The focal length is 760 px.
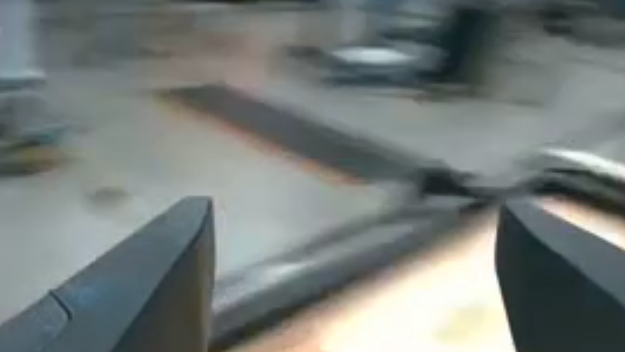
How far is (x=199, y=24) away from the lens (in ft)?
17.231

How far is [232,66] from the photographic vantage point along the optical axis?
178.55 inches

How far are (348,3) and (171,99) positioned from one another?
1487 mm

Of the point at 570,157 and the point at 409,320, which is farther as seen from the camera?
the point at 570,157

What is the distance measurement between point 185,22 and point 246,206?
266.4cm

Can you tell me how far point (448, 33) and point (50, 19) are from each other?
91.97 inches

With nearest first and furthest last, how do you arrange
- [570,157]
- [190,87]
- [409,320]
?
[409,320] < [570,157] < [190,87]

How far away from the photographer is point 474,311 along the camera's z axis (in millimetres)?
538

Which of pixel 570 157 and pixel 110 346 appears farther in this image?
pixel 570 157

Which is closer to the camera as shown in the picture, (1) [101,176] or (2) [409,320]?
(2) [409,320]

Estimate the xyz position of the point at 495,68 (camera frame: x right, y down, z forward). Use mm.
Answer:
(1065, -631, 4404)

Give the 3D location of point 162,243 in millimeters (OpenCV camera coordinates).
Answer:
(-18, 8, 89)

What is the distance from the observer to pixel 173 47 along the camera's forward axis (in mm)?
4815

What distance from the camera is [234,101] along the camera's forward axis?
3.858 m

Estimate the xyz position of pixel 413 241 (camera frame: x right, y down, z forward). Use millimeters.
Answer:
(80, 51, 614)

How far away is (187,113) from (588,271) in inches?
142.54

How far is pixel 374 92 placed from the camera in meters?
4.173

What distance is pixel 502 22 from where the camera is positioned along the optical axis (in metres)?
4.122

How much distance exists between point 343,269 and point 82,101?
3334 mm

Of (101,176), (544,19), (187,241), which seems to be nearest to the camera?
(187,241)

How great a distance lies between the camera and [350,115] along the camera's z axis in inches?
144.47

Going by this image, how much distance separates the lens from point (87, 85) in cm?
392.8

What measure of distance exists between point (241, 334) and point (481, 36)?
12.758ft
